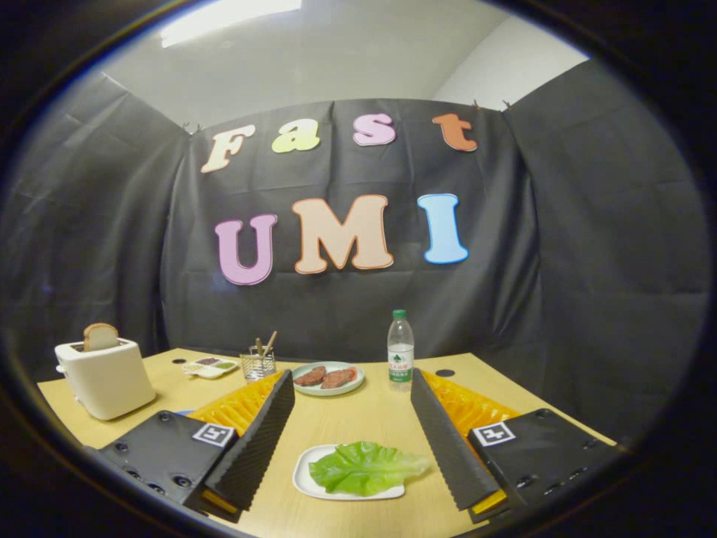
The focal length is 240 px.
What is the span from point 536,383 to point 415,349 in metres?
0.673

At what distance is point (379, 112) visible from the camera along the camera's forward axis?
0.999 m

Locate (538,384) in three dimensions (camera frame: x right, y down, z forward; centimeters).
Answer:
(84.5, 61.1, 79.1)

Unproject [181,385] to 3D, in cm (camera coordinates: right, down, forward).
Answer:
(-50.8, 37.4, 48.3)

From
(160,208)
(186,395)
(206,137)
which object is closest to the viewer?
(186,395)

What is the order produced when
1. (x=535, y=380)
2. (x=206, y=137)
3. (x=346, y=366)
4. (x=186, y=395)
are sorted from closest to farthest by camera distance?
(x=186, y=395) < (x=346, y=366) < (x=535, y=380) < (x=206, y=137)

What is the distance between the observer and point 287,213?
3.205 feet

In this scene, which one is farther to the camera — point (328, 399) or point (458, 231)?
point (458, 231)

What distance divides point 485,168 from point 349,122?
686 millimetres

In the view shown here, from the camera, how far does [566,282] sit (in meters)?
0.702

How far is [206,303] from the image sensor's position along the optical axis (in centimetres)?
95.9

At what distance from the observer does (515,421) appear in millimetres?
60

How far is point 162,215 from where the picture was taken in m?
0.930

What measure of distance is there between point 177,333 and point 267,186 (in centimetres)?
91.7

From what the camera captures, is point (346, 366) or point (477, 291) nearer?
point (346, 366)

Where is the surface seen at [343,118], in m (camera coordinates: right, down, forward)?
(-0.080, -0.869, 1.009)

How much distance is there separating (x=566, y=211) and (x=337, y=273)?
976 millimetres

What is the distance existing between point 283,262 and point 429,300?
1.972 ft

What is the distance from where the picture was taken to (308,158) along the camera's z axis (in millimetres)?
997

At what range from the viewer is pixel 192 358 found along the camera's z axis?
0.720m

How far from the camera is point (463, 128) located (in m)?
0.947

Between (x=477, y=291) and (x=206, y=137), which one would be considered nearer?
(x=477, y=291)

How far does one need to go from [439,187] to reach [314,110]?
82.3 centimetres
